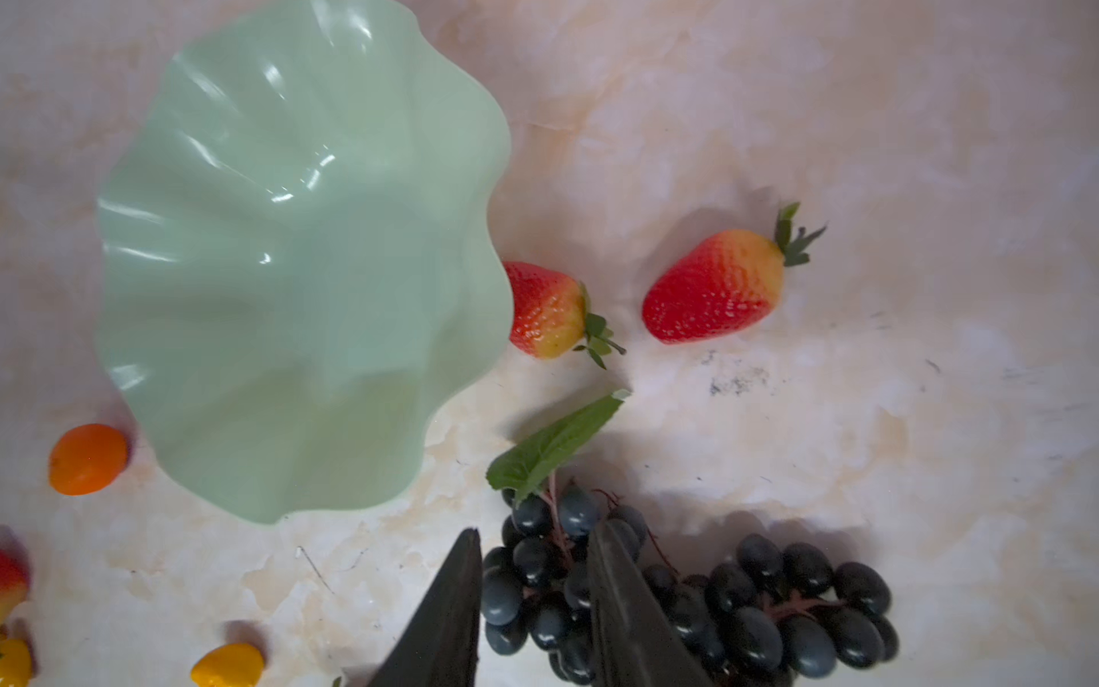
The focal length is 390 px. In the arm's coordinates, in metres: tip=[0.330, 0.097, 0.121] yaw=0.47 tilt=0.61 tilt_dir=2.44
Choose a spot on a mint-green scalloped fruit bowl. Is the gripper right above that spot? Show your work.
Mint-green scalloped fruit bowl: pixel (307, 294)
Where the gripper would land: (587, 450)
Error right in the image ≈ -0.174 m
Error up in the image ≈ 0.084 m
Image right, in the arm's axes = (cos(yaw), sin(yaw)) = (cos(0.47), sin(0.47)) = (0.892, 0.453)
Image up, in the arm's axes = (-sin(yaw), cos(yaw)) = (-0.453, 0.892)
Move = error right × image right + error up × image up = -0.174 × (0.892, 0.453) + 0.084 × (-0.453, 0.892) = (-0.193, -0.004) m
Goal = tip + move = (0.330, 0.097) + (-0.193, -0.004) = (0.137, 0.093) m
Distance to move = √((-0.193)² + (-0.004)²) = 0.193 m
Lined up (within 0.02 m)? 0.193 ≥ 0.02, so no
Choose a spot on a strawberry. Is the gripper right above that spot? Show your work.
Strawberry: pixel (719, 289)
Where the gripper would land: (587, 450)
Error right in the image ≈ 0.060 m
Error up in the image ≈ 0.070 m
Image right, in the arm's axes = (cos(yaw), sin(yaw)) = (cos(0.47), sin(0.47)) = (0.892, 0.453)
Image up, in the arm's axes = (-sin(yaw), cos(yaw)) = (-0.453, 0.892)
Move = error right × image right + error up × image up = 0.060 × (0.892, 0.453) + 0.070 × (-0.453, 0.892) = (0.022, 0.090) m
Goal = tip + move = (0.330, 0.097) + (0.022, 0.090) = (0.352, 0.187) m
Distance to move = √(0.022² + 0.090²) = 0.093 m
Lined up (within 0.02 m)? 0.093 ≥ 0.02, so no
